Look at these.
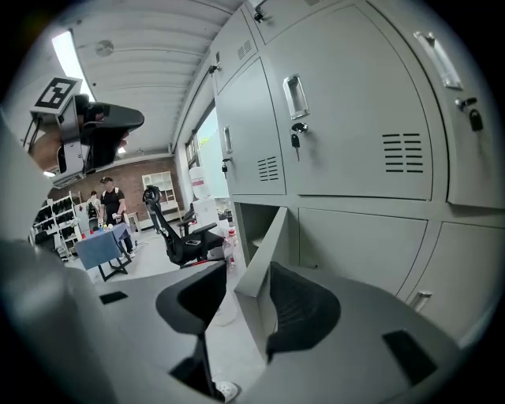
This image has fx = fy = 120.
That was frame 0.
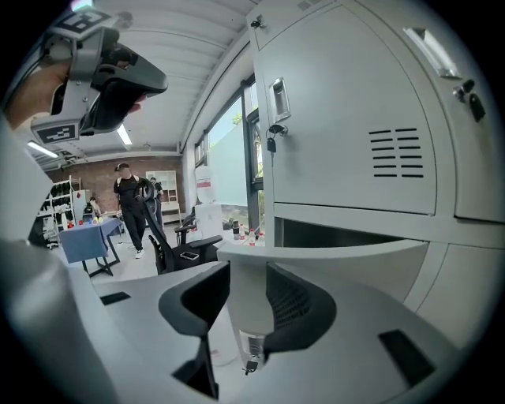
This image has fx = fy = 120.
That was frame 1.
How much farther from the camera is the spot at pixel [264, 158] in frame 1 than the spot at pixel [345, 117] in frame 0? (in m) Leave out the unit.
0.107
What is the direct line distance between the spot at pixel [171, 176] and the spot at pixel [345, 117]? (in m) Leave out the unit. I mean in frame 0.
4.719
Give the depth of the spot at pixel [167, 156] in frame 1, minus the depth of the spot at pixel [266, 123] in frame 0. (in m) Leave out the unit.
3.073
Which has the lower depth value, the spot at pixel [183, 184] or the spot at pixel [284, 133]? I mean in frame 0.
spot at pixel [284, 133]
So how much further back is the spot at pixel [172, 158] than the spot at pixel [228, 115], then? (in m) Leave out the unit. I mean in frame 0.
3.256
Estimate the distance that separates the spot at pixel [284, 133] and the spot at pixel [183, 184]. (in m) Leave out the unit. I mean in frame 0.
3.902
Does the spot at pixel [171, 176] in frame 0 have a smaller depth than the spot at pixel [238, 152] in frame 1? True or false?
false
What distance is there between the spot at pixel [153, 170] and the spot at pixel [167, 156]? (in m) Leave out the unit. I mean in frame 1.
0.628
